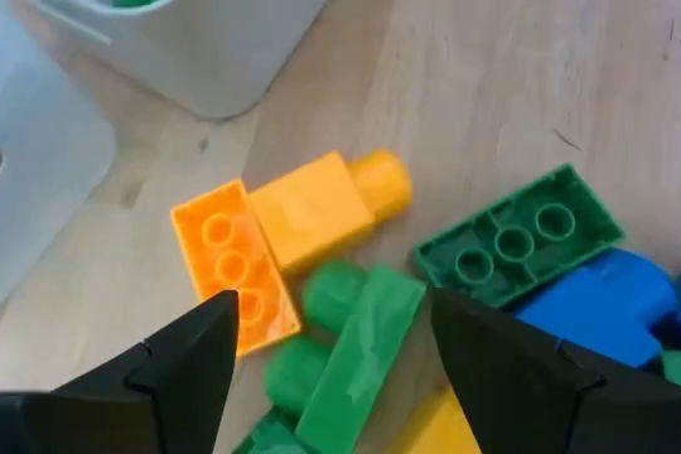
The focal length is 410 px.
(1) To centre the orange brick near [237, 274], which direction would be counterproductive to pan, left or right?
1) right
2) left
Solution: 1)
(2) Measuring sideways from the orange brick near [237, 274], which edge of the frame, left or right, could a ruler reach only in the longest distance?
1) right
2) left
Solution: 1)
